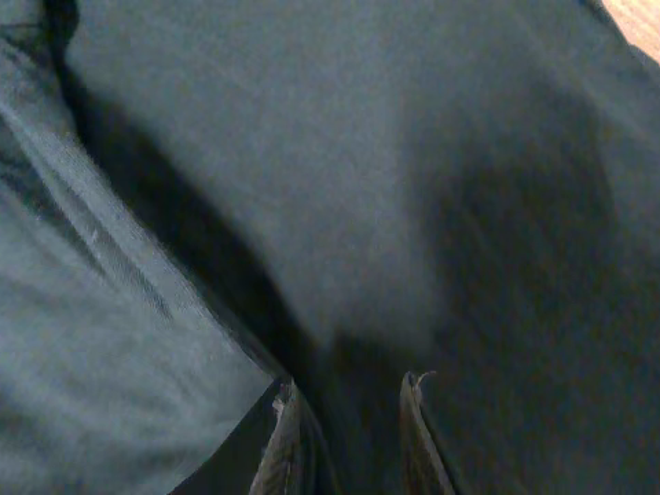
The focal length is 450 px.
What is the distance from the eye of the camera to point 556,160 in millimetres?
155

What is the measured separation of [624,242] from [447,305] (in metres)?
0.071

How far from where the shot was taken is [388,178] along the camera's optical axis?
144 millimetres

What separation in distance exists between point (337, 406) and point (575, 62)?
15.0cm

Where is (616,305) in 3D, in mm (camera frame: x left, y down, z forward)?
(-96, 20, 146)

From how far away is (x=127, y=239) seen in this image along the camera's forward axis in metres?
0.127

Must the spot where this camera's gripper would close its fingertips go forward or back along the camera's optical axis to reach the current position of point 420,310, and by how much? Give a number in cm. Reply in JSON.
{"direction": "forward", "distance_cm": 4.2}

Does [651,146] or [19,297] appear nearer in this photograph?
[19,297]

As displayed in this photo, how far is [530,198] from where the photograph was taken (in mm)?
151

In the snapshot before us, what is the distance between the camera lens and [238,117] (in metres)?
0.144

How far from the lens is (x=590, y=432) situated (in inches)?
5.33

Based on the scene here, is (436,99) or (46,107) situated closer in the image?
(46,107)

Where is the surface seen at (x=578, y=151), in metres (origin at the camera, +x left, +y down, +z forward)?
(-0.089, -0.034, 0.156)

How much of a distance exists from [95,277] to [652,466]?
0.178m

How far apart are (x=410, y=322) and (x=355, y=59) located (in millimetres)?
90

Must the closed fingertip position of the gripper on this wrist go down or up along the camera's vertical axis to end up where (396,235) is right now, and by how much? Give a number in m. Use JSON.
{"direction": "up", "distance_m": 0.038}

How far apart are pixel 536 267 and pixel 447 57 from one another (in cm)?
8.1

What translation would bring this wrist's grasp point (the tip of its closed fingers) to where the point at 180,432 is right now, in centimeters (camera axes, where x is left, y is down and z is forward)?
(4.3, 1.5, 2.5)

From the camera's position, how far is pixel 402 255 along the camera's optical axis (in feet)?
0.457

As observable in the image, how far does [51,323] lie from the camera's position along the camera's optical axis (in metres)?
0.123

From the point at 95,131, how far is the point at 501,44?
0.143 m

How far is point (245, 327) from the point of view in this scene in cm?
12.9

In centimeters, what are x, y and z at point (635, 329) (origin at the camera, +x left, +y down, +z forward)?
(-10.3, 2.7, 14.5)

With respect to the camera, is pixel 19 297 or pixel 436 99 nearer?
pixel 19 297

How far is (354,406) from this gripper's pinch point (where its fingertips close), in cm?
3.6
